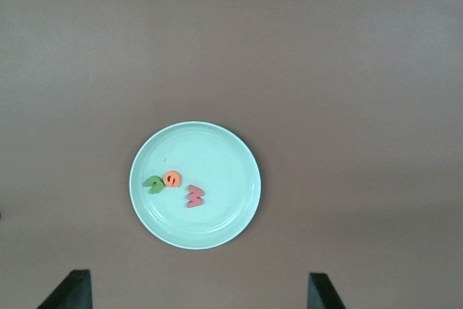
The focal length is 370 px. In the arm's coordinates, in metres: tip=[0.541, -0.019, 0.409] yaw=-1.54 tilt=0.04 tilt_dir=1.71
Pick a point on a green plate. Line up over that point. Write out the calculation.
Green plate: at (225, 155)
Where the gripper would land: (227, 153)
Error right in the picture: about -0.003 m
Error up in the picture: about -0.004 m
Picture right, in the arm's axes = (cos(yaw), sin(yaw)) = (cos(-1.54), sin(-1.54)) = (0.031, -1.000)
Picture up, in the arm's axes = (-sin(yaw), cos(yaw)) = (1.000, 0.031)
Move = error right * picture right + error up * picture up = -0.003 * (0.031, -1.000) + (-0.004) * (1.000, 0.031) = (-0.004, 0.003) m
Target = tip + move = (0.541, -0.019) + (-0.004, 0.003) = (0.537, -0.016) m
Length of the move = sqrt((-0.004)^2 + 0.003^2) = 0.005 m
Already lined up (within 0.02 m)? 0.005 < 0.02, so yes
